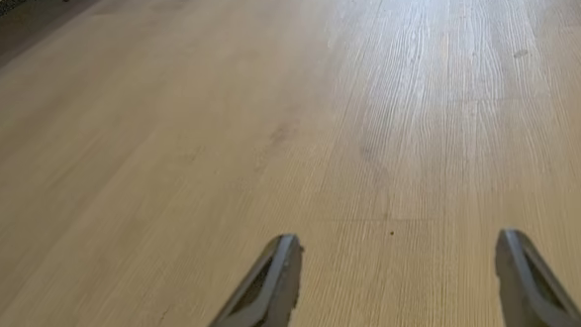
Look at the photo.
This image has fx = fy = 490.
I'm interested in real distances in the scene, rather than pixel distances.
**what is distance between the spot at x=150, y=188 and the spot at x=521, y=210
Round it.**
About 0.58 m.

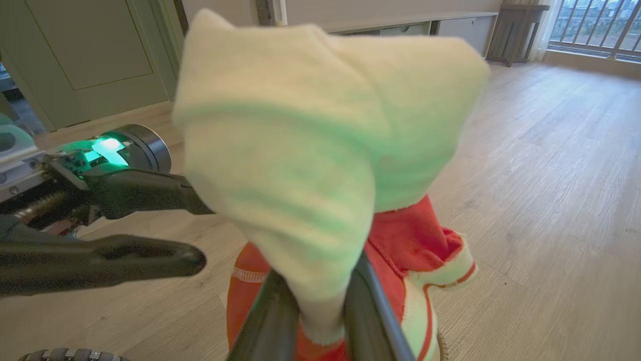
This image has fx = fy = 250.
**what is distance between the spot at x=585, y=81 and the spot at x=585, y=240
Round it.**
About 2.34 m.

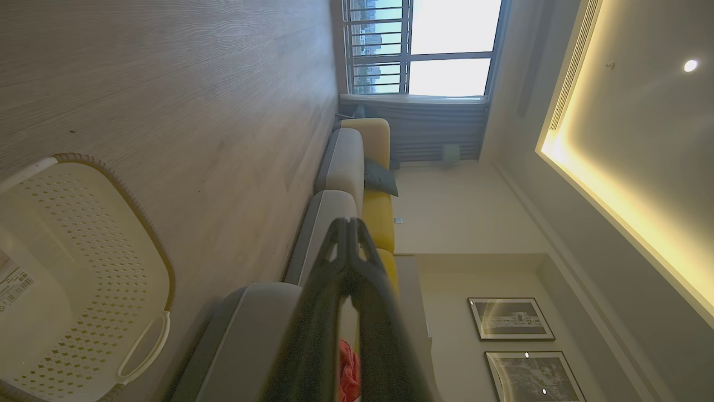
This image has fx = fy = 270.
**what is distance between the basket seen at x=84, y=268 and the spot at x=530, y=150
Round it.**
About 4.43 m.

